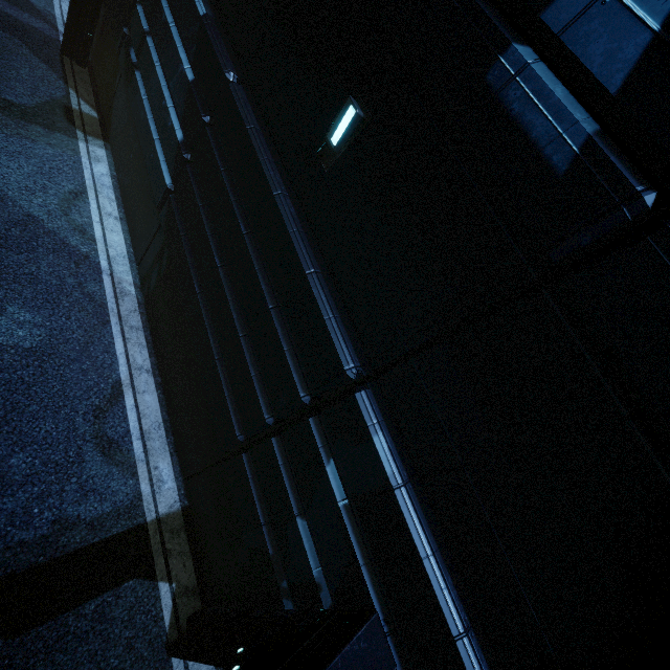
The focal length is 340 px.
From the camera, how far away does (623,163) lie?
8.42 feet

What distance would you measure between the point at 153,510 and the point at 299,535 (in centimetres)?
412

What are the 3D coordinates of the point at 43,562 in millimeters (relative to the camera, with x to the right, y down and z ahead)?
(-4987, 3895, 5730)

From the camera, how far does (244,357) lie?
228 inches

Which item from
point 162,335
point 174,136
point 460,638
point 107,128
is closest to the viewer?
point 460,638

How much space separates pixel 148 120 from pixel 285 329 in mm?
7404

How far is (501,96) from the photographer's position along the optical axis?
3086 millimetres

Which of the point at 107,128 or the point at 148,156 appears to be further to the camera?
the point at 107,128

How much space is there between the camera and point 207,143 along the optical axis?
21.5 feet

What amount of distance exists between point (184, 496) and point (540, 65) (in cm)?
931

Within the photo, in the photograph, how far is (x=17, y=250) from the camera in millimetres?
7785

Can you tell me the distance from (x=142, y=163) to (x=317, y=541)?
10249mm

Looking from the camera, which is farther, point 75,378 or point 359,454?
point 75,378

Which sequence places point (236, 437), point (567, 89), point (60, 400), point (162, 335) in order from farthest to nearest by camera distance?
point (162, 335) → point (60, 400) → point (236, 437) → point (567, 89)

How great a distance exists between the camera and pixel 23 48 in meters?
10.7

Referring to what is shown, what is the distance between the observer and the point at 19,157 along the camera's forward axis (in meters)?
8.90

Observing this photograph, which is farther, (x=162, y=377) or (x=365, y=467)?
(x=162, y=377)

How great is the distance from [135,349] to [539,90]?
9198 millimetres

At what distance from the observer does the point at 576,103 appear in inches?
109

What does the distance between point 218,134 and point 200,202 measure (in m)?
1.35

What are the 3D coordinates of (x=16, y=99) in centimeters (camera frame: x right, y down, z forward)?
(-920, -678, 966)

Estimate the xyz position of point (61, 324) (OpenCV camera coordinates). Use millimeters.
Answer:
(-6266, -252, 7668)

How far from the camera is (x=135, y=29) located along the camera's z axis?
902cm
